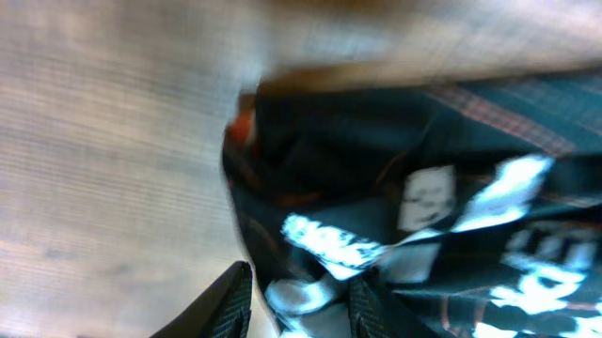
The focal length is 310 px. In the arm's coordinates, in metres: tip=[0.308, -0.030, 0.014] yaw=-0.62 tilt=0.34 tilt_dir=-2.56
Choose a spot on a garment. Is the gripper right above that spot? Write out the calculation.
Garment: pixel (350, 167)
Going straight down, the gripper lands at: (298, 277)
Offset right in the image ≈ 0.011 m
Offset up in the image ≈ 0.036 m
Image right, in the arm's axes = (cos(yaw), sin(yaw)) = (cos(-0.62), sin(-0.62)) = (0.814, -0.581)
Image up, in the arm's axes = (-sin(yaw), cos(yaw)) = (0.581, 0.814)
Move = offset right × image right + offset up × image up = 0.011 × (0.814, -0.581) + 0.036 × (0.581, 0.814) = (0.030, 0.023) m
Target = tip + move = (0.308, -0.030) + (0.030, 0.023) = (0.338, -0.007) m
Distance to move = √(0.030² + 0.023²) = 0.038 m
Lined up (within 0.02 m)? 0.038 ≥ 0.02, so no
